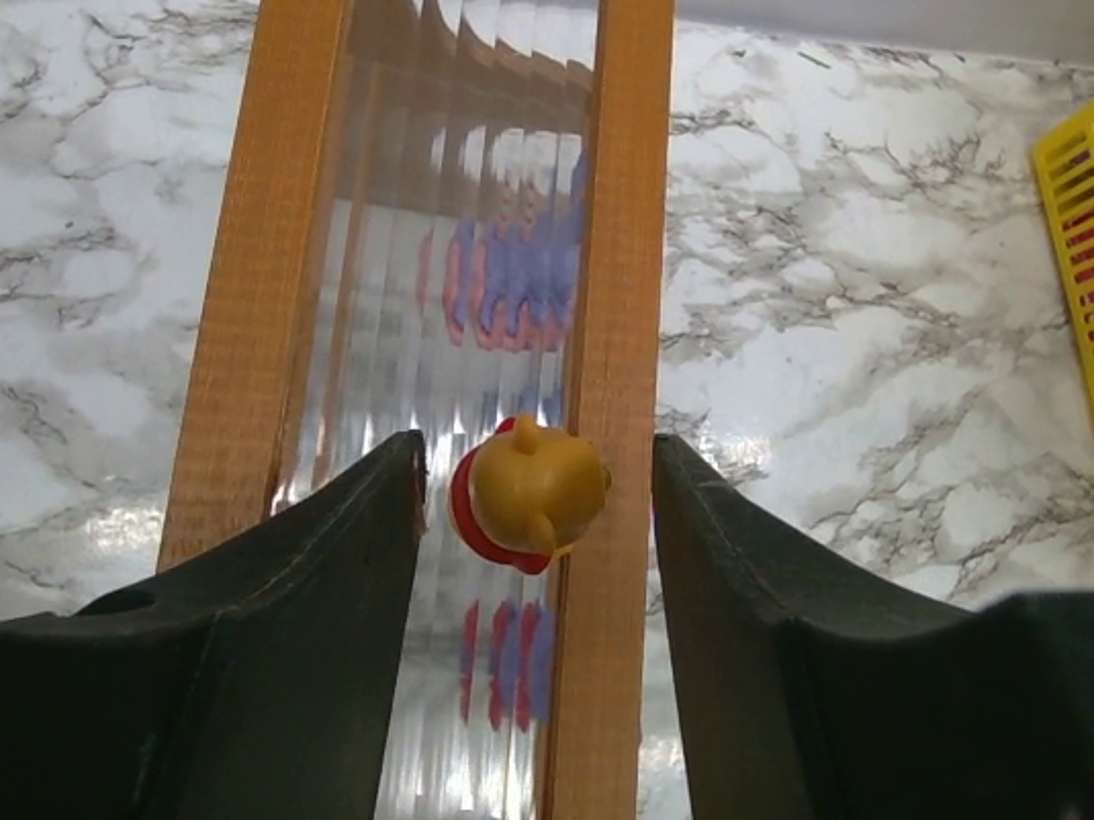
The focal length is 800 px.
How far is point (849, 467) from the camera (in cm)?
54.9
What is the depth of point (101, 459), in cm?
41.5
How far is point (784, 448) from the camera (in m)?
0.537
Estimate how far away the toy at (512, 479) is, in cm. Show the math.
Physical span ≈ 2.4 cm
Edges: (480, 447), (574, 541)
Span in pixels = sqrt((574 - 480)^2 + (541 - 447)^2) = 133 px
Depth = focal length * physical span / span in pixels = 800 * 2.4 / 133 = 14.4 cm
